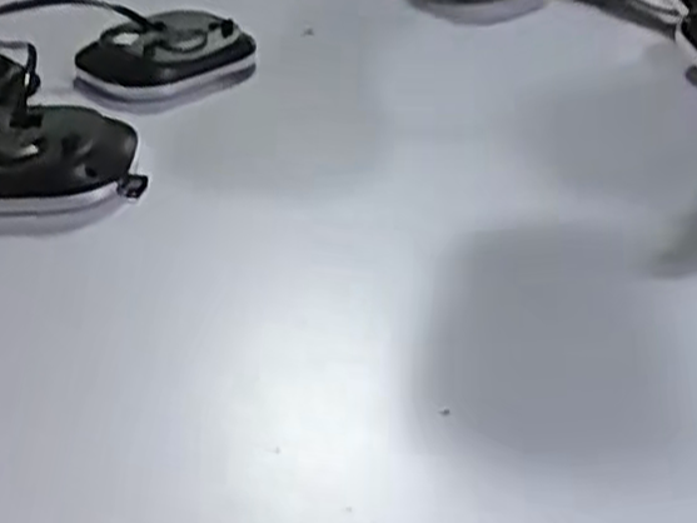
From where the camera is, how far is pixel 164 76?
757 millimetres

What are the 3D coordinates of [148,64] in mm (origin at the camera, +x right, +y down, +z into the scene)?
(-155, -152, 745)

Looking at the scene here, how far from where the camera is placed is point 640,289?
25.42 inches

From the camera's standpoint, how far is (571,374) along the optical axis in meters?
0.74

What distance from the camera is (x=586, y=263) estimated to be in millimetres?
674

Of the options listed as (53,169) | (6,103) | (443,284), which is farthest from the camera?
(443,284)

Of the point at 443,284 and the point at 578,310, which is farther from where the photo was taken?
the point at 443,284

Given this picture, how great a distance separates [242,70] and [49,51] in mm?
157

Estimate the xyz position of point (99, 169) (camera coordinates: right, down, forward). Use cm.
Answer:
(-16.8, -6.2, 65.1)

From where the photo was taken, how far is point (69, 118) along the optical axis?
2.147ft

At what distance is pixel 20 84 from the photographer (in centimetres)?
69.1

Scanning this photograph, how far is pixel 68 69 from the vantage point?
77.5 cm

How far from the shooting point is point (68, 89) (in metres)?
0.77

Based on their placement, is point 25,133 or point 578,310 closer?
point 25,133

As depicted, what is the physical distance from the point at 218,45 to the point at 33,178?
22.5 centimetres

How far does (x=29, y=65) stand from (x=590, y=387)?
48.7cm

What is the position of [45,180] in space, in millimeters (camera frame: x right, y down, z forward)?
(-189, -50, 600)

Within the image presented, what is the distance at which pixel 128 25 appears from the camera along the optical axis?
73.5 centimetres

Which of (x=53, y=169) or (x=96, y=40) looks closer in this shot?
(x=53, y=169)

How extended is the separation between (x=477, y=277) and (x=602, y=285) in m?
0.15

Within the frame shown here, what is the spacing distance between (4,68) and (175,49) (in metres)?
0.13

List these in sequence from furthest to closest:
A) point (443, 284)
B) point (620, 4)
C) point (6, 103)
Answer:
point (620, 4) > point (443, 284) > point (6, 103)

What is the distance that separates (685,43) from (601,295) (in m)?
0.34
